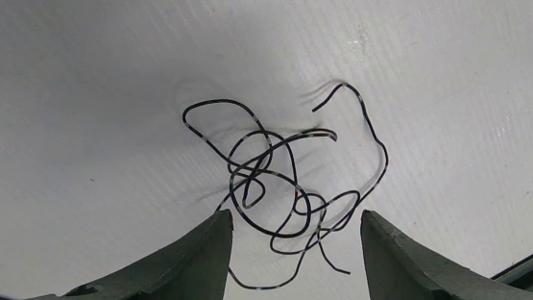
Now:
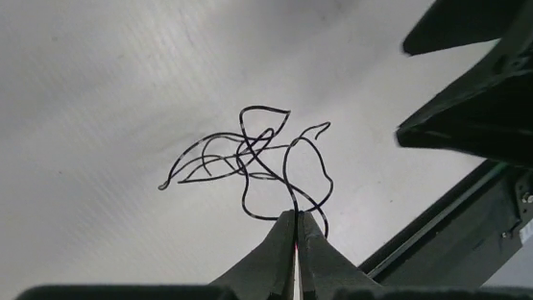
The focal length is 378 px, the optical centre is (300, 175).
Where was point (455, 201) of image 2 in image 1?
out of view
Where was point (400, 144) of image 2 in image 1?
moved
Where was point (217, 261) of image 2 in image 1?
[296, 282]
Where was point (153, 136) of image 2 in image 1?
[219, 131]
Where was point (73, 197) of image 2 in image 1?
[113, 210]
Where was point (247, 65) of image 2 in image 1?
[368, 24]
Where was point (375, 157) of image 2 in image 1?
[532, 159]
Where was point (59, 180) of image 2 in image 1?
[92, 189]
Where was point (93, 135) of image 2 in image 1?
[134, 131]
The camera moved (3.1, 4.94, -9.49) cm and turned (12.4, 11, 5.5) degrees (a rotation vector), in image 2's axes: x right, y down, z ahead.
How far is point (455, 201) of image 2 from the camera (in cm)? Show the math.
Match in image 1: out of view, so can't triangulate
Depth by eye ≈ 43.0 cm
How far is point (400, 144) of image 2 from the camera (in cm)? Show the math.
Match in image 1: it moved, so can't triangulate
Depth by eye ≈ 21.1 cm
